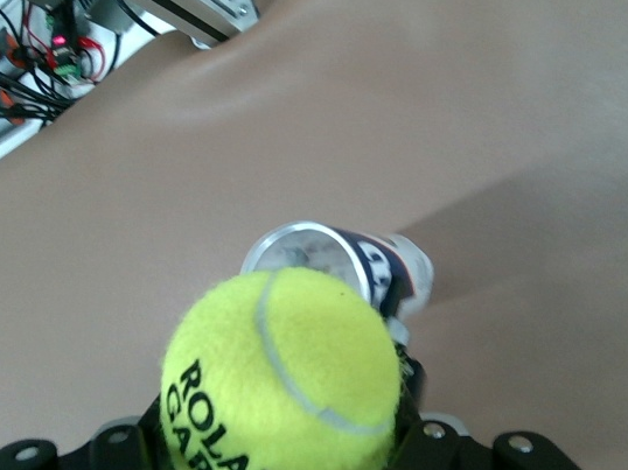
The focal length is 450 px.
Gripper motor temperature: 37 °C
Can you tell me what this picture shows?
A yellow-green tennis ball is at the black gripper in front of a can-like cylinder on a plain beige surface, with wires and electronics in the top left corner.
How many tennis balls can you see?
There is one tennis ball.
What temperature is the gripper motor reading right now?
The gripper motor is reading 37 °C.
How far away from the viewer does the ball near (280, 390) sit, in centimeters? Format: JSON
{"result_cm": 10.3}
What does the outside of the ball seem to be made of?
It seems to be covered in fuzzy felt.
